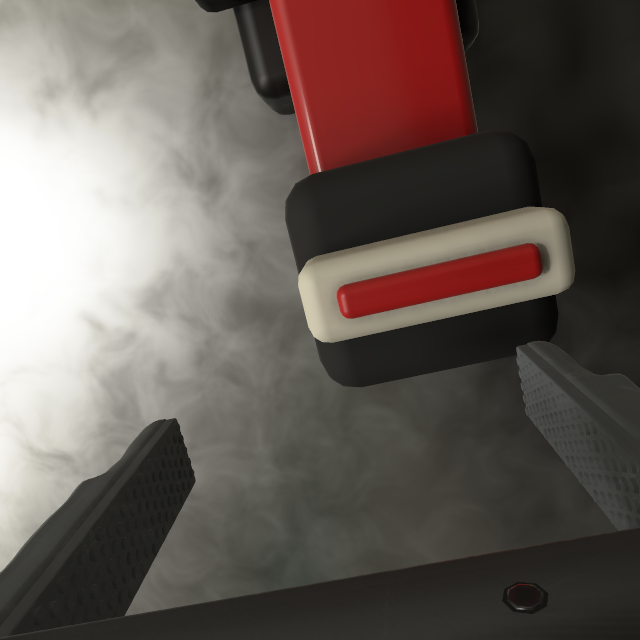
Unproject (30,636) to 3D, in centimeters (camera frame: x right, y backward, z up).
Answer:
(-3.9, -7.5, -4.2)

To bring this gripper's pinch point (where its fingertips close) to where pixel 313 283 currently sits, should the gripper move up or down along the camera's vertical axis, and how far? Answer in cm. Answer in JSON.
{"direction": "up", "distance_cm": 4.8}

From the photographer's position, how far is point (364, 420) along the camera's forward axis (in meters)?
0.548

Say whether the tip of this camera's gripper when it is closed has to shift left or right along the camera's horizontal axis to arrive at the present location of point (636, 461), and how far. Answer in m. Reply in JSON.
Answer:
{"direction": "right", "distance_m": 0.047}

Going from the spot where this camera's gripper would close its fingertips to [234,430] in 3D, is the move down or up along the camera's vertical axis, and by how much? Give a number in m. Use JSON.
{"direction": "down", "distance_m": 0.078}

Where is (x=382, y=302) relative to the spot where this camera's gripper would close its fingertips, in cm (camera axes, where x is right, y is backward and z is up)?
(1.8, -6.2, 3.9)

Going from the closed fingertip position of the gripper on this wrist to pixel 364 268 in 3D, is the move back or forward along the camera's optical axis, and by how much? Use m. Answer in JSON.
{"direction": "forward", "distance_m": 0.067}

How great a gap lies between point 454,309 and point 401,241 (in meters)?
0.039

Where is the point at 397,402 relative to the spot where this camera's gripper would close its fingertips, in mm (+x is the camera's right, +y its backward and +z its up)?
(65, -359, -48)

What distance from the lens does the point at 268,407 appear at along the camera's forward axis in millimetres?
550

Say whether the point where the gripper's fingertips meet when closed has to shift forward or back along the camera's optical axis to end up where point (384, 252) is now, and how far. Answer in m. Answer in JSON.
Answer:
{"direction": "forward", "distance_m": 0.068}

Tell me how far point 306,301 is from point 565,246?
0.116m

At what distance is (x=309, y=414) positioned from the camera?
55.0 centimetres

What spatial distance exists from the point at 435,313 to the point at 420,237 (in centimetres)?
3.5

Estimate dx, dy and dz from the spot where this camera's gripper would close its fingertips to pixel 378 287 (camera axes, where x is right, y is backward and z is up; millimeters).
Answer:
(16, -61, 45)

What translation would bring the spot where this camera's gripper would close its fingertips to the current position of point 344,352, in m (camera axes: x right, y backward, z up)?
(0.003, -0.113, 0.014)

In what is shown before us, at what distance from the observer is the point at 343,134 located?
12.52 inches

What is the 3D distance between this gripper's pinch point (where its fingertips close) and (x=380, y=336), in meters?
0.113

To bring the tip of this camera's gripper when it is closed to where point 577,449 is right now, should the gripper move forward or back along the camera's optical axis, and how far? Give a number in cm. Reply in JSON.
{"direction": "back", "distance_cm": 5.0}

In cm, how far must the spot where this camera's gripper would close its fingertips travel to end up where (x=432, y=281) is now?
8.5
